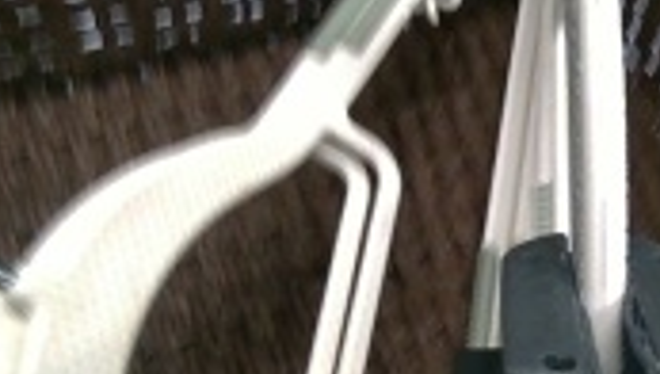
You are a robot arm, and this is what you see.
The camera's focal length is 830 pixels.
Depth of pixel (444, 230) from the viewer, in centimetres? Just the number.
27.0
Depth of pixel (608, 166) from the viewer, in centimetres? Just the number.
9.0
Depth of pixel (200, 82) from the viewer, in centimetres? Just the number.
30.7
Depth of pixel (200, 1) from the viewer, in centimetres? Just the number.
30.1
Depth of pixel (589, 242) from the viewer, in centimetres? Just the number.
9.1
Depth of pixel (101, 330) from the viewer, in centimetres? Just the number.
16.7
